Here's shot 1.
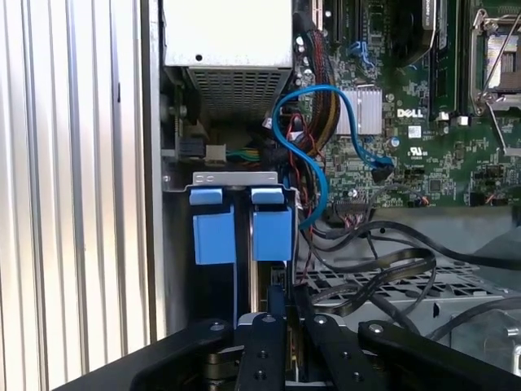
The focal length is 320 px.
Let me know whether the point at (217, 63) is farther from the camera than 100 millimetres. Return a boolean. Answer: True
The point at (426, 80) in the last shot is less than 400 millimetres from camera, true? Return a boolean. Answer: True
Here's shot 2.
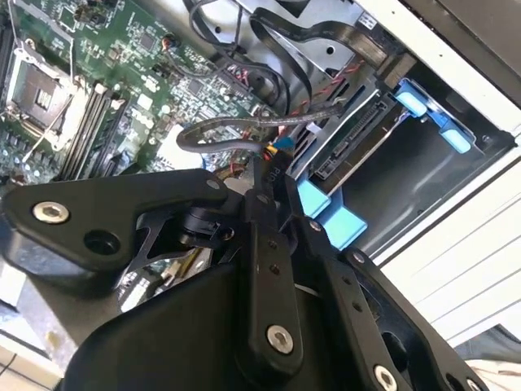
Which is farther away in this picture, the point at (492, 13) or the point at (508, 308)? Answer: The point at (508, 308)
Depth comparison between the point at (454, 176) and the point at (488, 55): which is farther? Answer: The point at (454, 176)
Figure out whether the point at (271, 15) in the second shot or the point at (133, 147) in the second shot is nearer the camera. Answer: The point at (271, 15) in the second shot
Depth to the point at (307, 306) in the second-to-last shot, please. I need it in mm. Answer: 127 millimetres
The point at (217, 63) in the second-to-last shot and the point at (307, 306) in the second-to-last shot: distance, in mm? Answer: 117 millimetres
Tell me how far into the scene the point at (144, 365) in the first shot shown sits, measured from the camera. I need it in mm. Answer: 84 millimetres
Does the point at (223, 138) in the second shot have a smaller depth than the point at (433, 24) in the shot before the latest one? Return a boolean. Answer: False
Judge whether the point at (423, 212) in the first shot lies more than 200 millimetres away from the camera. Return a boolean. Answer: True
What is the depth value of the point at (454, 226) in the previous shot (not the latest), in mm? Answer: 334 millimetres
